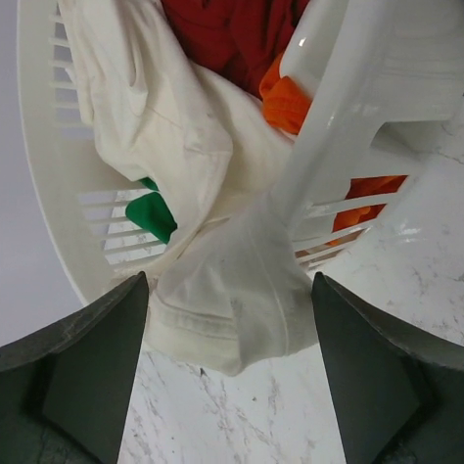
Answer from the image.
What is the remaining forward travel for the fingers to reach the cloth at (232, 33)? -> 158mm.
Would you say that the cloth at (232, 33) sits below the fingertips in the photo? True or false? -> False.
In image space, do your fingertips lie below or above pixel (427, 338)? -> Above.
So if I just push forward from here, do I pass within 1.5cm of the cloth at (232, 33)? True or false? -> False.
